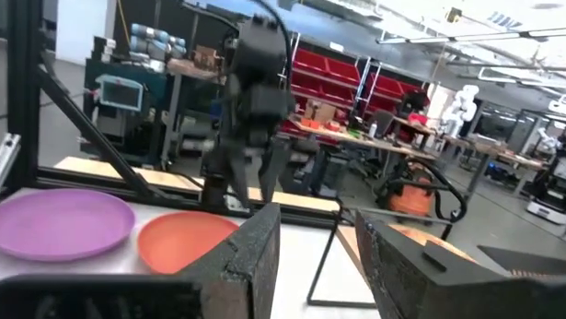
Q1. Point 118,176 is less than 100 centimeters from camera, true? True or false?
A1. true

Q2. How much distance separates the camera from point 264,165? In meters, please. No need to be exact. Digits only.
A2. 0.39

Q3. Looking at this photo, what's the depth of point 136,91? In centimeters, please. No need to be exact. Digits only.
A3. 224

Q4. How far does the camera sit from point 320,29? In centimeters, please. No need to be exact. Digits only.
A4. 478

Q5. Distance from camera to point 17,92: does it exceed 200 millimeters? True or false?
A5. true

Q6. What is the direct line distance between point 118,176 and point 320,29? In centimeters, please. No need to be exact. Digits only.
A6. 475

